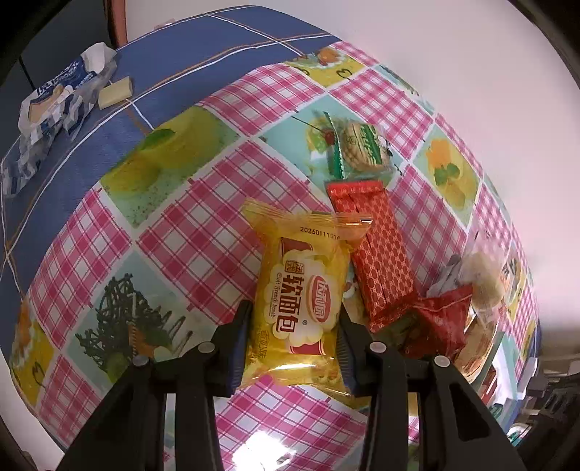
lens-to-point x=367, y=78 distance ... 23.2 centimeters.
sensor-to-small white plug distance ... Not in frame.
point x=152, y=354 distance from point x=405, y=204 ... 25.5 centimeters.
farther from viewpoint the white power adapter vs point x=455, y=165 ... White power adapter not visible.
